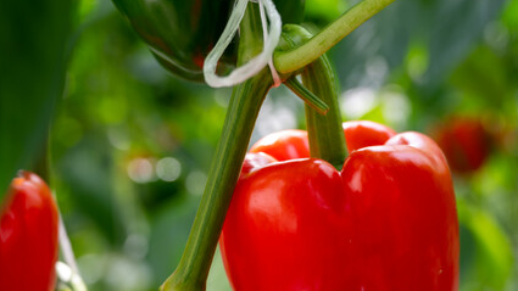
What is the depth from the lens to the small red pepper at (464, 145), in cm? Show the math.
Edge pixels: (450, 118), (479, 169)
Actual size across the view ≈ 9.0 cm
Size in pixels = √((479 − 450)² + (169 − 118)²) = 59 px
Focal length ≈ 810 px
Distance from the camera = focal length × actual size ÷ size in pixels = 810 × 9.0 ÷ 59 = 123.6 cm
